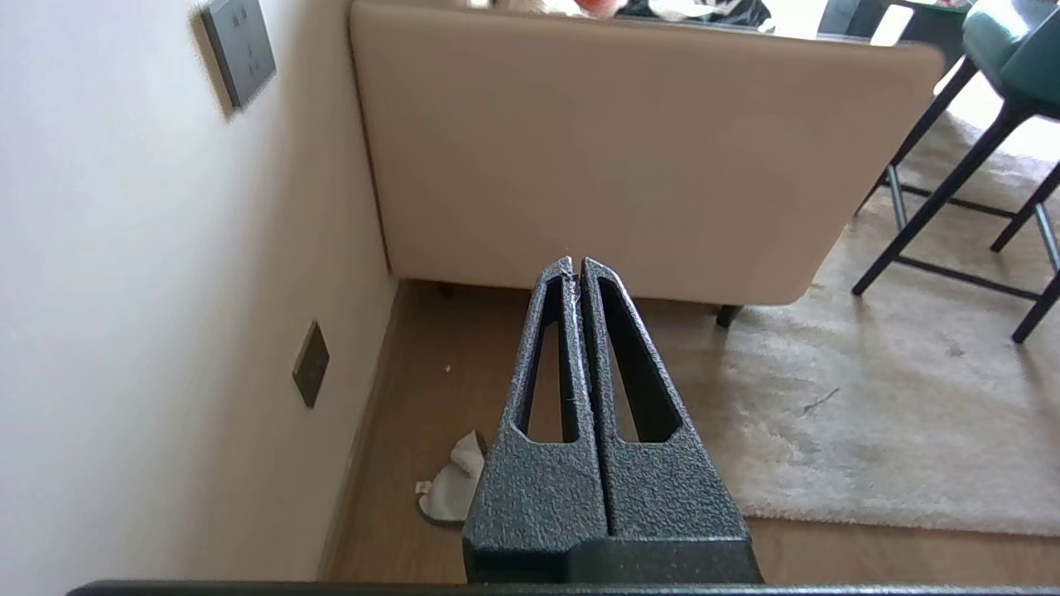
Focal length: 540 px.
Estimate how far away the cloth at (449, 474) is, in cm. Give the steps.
Physical size ~ 15.8 cm
Opposite edges: (434, 522), (462, 436)
Apparent size = sqrt((462 - 434)**2 + (522 - 436)**2) = 90 px
Depth = focal length * physical size / apparent size = 540 * 15.8 / 90 = 94.8 cm
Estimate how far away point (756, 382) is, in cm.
114.6
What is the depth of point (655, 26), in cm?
71.5
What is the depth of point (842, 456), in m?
1.045
